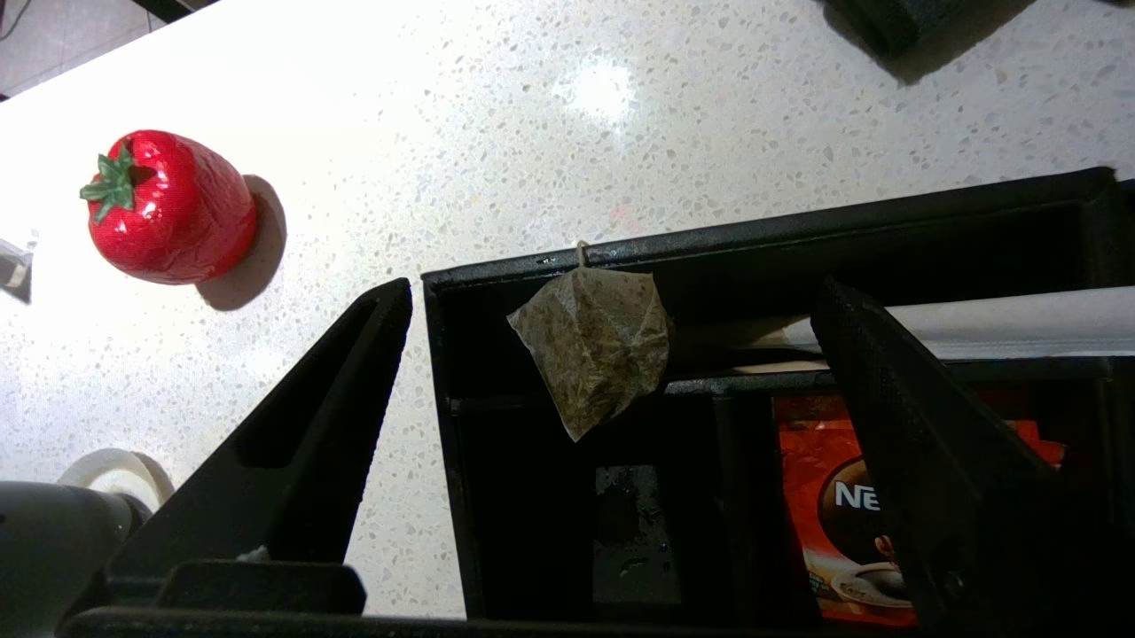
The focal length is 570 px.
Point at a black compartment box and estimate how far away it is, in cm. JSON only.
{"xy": [799, 225], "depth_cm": 13.1}
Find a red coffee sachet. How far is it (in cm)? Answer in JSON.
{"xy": [825, 496], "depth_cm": 16.0}
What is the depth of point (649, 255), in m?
0.142
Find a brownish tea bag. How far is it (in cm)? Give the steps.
Pixel: (589, 354)
Endpoints: (566, 273), (634, 400)
Span in the image = √((634 - 566)² + (400 - 273)²) = 144 px
Physical span ≈ 3.6 cm
Depth = focal length · physical span / span in the image = 570 · 3.6 / 144 = 14.2 cm
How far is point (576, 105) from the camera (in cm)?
25.9
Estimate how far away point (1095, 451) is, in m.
0.119
